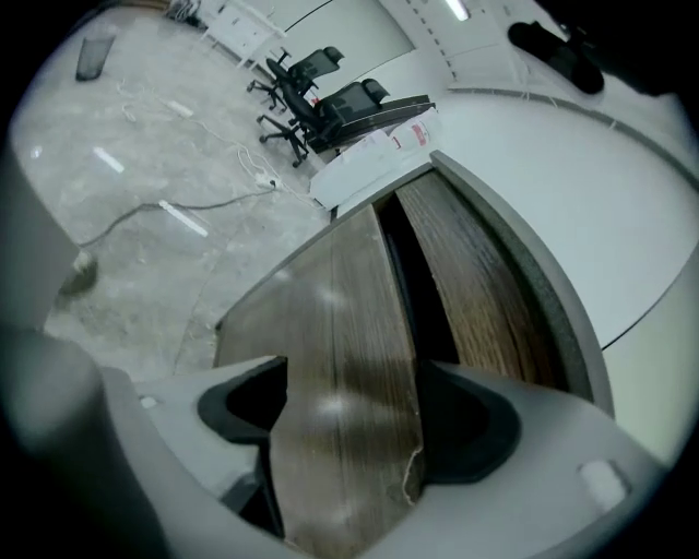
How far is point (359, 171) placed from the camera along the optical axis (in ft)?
4.050

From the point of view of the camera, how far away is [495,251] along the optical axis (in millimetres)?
80

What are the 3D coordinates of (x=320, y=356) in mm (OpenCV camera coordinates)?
(-26, 60, 119)

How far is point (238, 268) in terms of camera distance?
653 mm

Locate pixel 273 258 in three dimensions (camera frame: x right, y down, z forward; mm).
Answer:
(-434, -113, 834)

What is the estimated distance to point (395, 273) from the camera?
0.133m

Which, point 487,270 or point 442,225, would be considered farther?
point 442,225

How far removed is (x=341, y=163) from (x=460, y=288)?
1.501 metres

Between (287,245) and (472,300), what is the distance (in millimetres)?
1019

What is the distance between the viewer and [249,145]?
2.959 ft

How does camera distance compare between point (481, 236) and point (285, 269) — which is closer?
point (481, 236)

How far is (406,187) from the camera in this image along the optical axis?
157 mm

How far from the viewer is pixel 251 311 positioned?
0.714ft

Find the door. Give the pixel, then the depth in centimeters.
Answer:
(340, 317), 12.3 centimeters

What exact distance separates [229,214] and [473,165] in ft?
4.647

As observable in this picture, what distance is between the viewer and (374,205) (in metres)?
0.181

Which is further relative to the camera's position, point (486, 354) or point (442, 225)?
point (442, 225)
